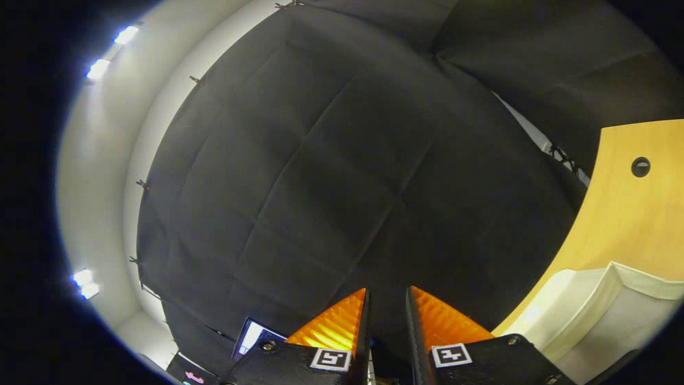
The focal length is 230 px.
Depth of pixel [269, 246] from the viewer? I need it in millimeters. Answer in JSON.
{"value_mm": 805}
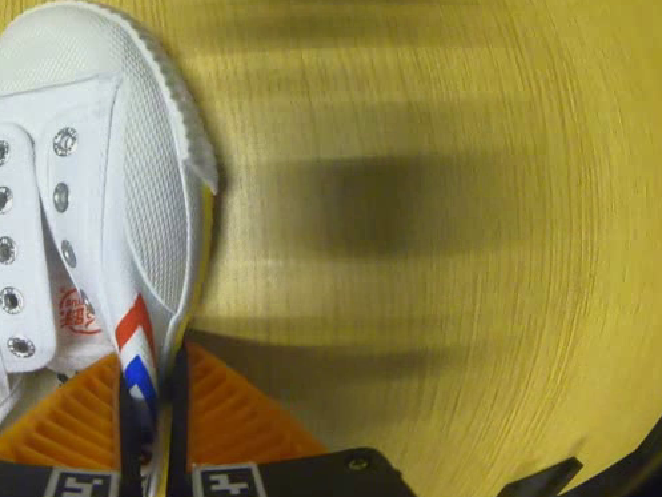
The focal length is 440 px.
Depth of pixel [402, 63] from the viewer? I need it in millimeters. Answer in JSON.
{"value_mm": 149}
